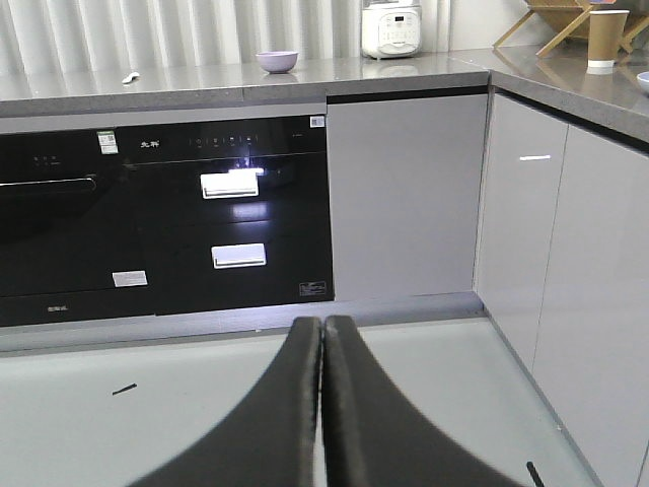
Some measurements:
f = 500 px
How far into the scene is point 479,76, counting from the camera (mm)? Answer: That's 1390 mm.
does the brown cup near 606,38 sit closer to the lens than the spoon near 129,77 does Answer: Yep
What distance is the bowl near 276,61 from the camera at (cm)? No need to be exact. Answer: Maybe 154 cm.
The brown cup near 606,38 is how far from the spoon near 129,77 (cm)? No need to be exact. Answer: Estimated: 135 cm.
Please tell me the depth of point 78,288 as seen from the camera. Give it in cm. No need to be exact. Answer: Estimated at 159 cm.
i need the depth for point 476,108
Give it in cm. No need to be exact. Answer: I'd estimate 143 cm.
